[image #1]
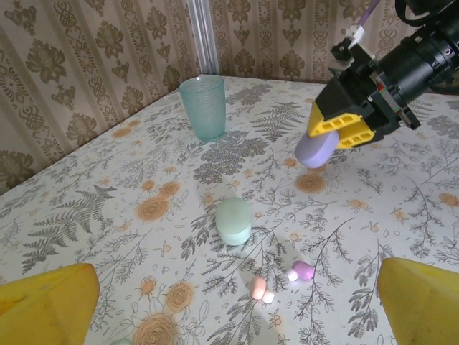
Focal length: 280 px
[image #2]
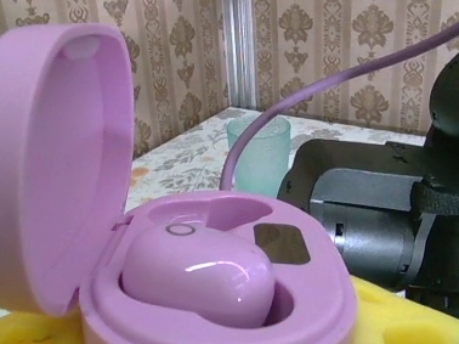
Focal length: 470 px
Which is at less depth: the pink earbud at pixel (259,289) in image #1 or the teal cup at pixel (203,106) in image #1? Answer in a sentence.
Of the pink earbud at pixel (259,289) in image #1 and the teal cup at pixel (203,106) in image #1, the one in front from the camera's view is the pink earbud.
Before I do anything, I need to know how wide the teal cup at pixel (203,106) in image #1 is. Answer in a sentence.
To fit around the teal cup at pixel (203,106) in image #1, the fingers should spread 0.070 m.
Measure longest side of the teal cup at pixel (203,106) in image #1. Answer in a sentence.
Measured along its longest side, the teal cup at pixel (203,106) in image #1 is about 0.112 m.
